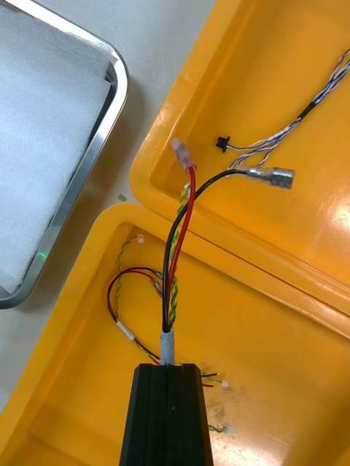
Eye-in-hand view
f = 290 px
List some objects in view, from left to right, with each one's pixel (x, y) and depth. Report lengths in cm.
1. white foam sheet: [54, 89]; 26.2 cm
2. silver metal tray: [117, 73]; 23.1 cm
3. yellow plastic tray: [254, 66]; 25.5 cm
4. blue white wire harness: [266, 146]; 26.0 cm
5. yellow plastic tray: [286, 400]; 29.1 cm

